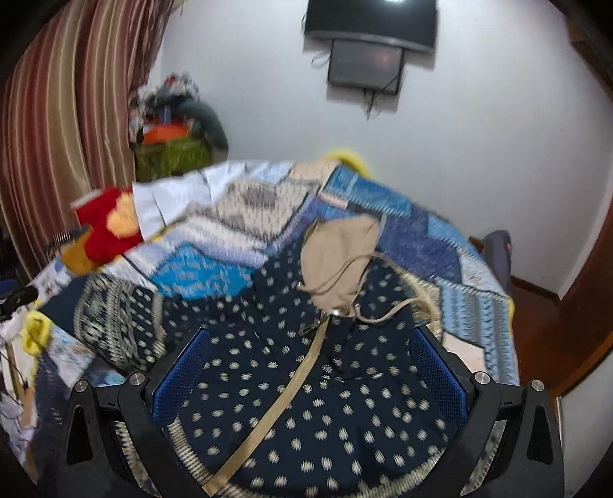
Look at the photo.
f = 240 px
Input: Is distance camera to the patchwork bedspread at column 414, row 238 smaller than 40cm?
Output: no
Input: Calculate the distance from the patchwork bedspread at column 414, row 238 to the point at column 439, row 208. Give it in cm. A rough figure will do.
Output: 101cm
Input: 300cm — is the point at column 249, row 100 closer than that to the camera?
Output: yes
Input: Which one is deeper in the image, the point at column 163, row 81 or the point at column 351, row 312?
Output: the point at column 163, row 81
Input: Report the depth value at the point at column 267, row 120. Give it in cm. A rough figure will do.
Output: 135cm
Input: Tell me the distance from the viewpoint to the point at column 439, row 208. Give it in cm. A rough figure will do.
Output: 131cm
